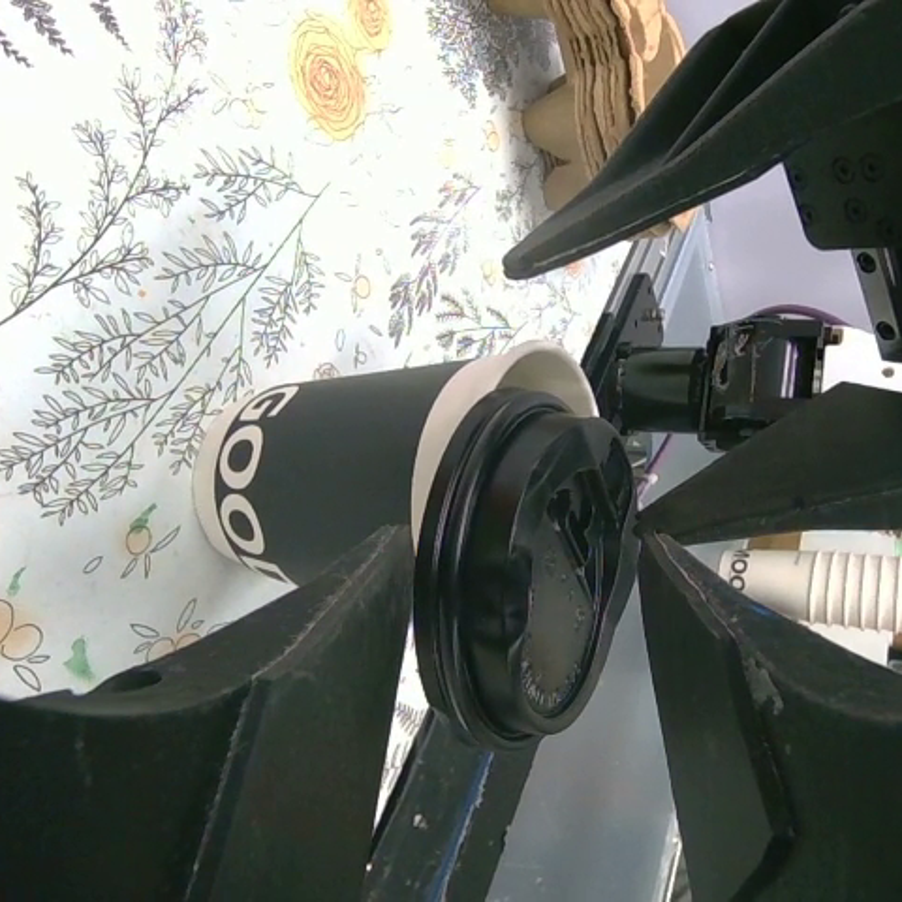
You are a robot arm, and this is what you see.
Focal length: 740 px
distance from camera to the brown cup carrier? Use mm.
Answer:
~353 millimeters
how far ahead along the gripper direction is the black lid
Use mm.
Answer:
~6 millimeters
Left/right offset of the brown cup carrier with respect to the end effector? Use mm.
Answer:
Right 42 millimeters
